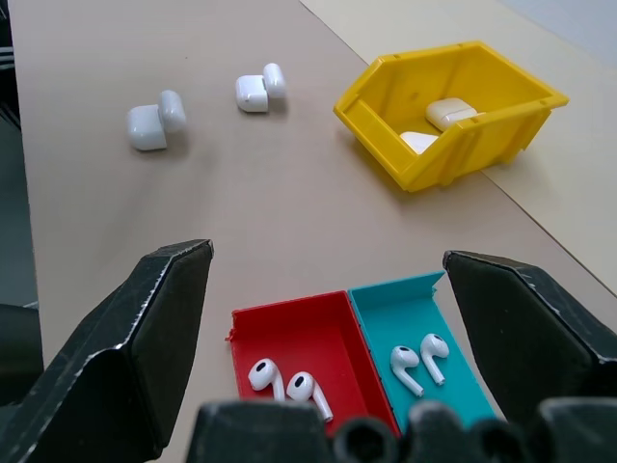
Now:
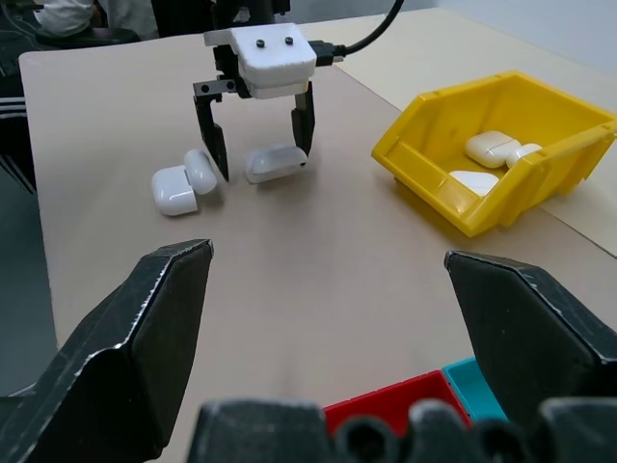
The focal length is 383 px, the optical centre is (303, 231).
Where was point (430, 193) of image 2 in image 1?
[377, 149]
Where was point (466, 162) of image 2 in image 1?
[424, 125]
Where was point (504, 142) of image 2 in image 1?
[462, 109]
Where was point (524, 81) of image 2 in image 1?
[486, 52]
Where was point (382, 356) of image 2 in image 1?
[309, 281]
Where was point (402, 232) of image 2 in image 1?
[349, 183]
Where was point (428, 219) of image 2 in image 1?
[376, 173]
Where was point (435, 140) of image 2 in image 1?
[395, 101]
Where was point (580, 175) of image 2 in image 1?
[518, 145]
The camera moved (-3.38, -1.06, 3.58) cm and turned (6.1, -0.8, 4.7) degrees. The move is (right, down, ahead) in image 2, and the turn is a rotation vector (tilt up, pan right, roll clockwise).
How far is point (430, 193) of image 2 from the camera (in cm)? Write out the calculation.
In image 1: (377, 149)
Lens distortion: small
With the camera's turn undone = (377, 149) rotated by (-6.1, 0.8, -4.7) degrees = (376, 185)
Parallax in x = 376 - 430 = -54 px
Pixels from centre = 376 - 303 = 73 px
Depth = (focal length * move right - pixels from centre * move ahead) / parallax = (383 * (-3.38) - 73 * 3.58) / (-54) = (-1294.54 - 261.34) / (-54) = -1555.88 / (-54) = 28.8 cm
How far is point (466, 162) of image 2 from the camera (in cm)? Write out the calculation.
In image 1: (424, 125)
Lens distortion: small
With the camera's turn undone = (424, 125) rotated by (-6.1, 0.8, -4.7) degrees = (420, 158)
Parallax in x = 420 - 466 = -46 px
Pixels from centre = 420 - 303 = 117 px
Depth = (focal length * move right - pixels from centre * move ahead) / parallax = (383 * (-3.38) - 117 * 3.58) / (-46) = (-1294.54 - 418.86) / (-46) = -1713.4 / (-46) = 37.2 cm
